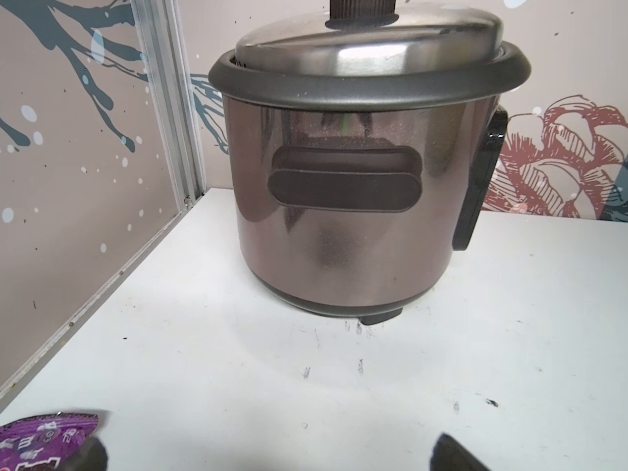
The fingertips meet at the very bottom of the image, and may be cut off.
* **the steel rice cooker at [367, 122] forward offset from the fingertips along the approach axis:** 11.9 centimeters
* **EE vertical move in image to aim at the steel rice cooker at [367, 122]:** Up
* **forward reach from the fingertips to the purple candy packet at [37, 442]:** 7.0 centimeters
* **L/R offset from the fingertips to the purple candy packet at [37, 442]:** Left by 13.6 centimeters
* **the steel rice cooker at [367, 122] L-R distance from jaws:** Right by 5.2 centimeters
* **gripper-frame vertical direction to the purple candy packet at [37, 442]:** Down
